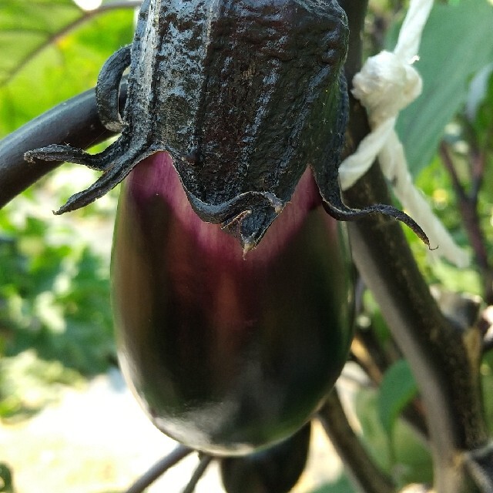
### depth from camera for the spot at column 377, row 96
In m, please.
0.226

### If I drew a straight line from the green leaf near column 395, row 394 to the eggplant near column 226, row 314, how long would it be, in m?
0.163

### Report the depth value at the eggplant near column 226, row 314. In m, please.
0.211

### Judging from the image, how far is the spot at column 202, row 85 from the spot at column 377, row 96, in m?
0.051

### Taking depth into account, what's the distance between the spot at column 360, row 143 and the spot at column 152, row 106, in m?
0.057

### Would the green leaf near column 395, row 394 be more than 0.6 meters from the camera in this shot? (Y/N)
N.

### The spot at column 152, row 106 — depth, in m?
0.204

